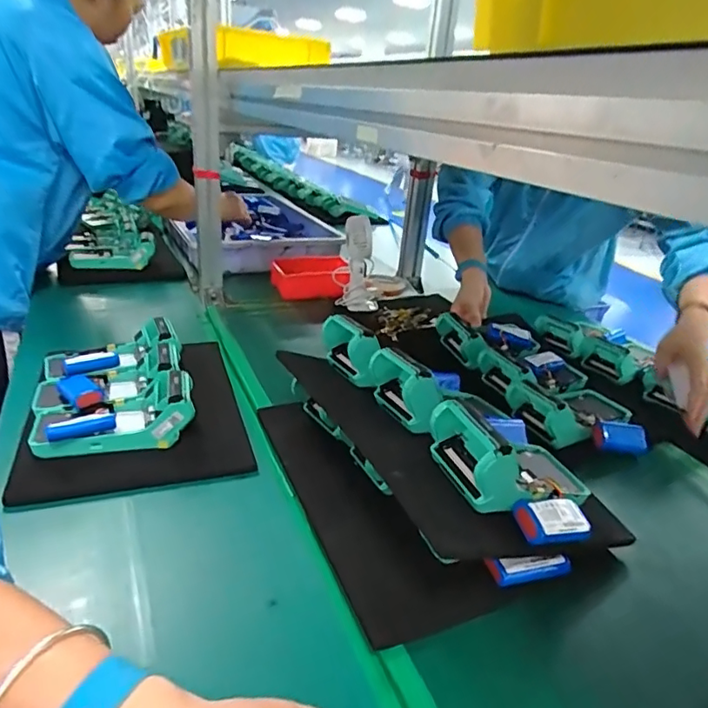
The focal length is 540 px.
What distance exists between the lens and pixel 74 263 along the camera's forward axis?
113.8 centimetres

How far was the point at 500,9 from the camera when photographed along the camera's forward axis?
36.8 cm

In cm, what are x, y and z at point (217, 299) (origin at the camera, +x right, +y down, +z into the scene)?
(-26.9, -10.7, 105.0)

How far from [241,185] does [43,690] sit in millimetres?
2241

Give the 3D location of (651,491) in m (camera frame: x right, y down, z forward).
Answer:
(0.351, 0.163, 0.633)

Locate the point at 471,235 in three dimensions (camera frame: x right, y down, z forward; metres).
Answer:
(0.230, -0.232, 1.045)

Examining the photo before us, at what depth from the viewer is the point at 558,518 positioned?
44.4 cm

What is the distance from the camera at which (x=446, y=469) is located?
474 mm

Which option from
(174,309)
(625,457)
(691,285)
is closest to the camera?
(625,457)

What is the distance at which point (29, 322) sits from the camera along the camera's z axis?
98.6 centimetres

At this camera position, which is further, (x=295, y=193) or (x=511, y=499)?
(x=295, y=193)

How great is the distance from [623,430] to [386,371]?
12.98 inches

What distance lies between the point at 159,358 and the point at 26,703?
0.479 m

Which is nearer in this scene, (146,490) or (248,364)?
(146,490)

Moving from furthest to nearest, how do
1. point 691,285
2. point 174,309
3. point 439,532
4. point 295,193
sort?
point 295,193 > point 174,309 > point 691,285 > point 439,532

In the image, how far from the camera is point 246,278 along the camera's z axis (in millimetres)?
1176

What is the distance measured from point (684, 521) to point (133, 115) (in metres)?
0.983

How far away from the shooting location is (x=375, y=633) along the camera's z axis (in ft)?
1.356

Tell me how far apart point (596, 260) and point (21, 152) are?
3.698 ft

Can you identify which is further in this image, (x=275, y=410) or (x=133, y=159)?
(x=133, y=159)

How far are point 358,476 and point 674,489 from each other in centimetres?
38.1

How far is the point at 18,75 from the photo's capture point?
0.876 meters

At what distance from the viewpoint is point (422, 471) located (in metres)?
0.461
